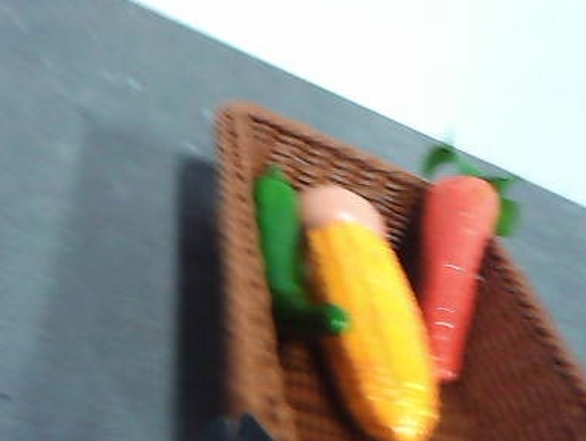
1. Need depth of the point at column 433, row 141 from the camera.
The picture puts the point at column 433, row 141 at a depth of 820 millimetres.
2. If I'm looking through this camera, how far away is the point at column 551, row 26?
The picture puts the point at column 551, row 26 at a depth of 799 millimetres.
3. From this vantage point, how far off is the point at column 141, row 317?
The range from the camera to the point at column 141, row 317 is 317 millimetres.
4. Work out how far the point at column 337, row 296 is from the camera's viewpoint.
The point at column 337, row 296 has a depth from the camera of 328 millimetres.
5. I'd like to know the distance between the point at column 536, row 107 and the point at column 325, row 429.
The actual distance between the point at column 536, row 107 and the point at column 325, row 429 is close to 647 millimetres.
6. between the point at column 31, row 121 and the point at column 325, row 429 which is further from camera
Measured from the camera, the farther of the point at column 31, row 121 and the point at column 325, row 429 is the point at column 31, row 121.
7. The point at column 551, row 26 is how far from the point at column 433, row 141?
The distance of the point at column 433, row 141 from the point at column 551, row 26 is about 169 millimetres.
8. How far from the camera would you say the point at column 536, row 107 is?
In camera coordinates, the point at column 536, row 107 has a depth of 850 millimetres.
